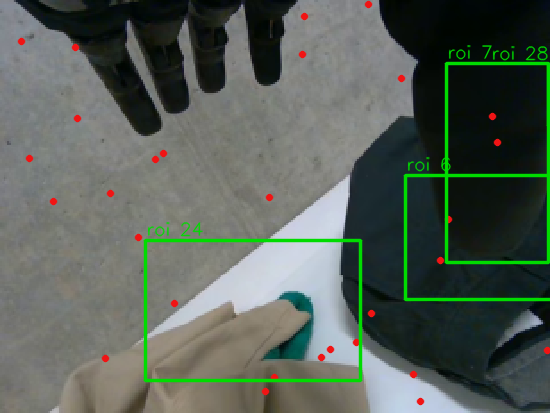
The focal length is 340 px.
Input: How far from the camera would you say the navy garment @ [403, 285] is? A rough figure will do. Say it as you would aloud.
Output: Thirty centimetres.
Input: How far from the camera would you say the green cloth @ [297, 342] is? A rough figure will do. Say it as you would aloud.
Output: Thirty-five centimetres.
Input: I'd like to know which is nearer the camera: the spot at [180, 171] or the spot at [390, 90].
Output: The spot at [180, 171].
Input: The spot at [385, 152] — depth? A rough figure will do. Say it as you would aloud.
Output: Thirty-seven centimetres.
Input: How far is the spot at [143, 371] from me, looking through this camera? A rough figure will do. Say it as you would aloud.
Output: Thirty-four centimetres.
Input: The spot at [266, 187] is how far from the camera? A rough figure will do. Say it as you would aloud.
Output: Seventy centimetres.
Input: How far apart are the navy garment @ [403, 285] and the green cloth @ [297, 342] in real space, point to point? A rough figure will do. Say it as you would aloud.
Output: Thirteen centimetres.
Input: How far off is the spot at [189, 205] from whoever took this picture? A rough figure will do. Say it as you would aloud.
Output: Sixty-two centimetres.
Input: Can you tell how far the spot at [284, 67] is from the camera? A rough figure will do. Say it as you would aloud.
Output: Sixty-nine centimetres.
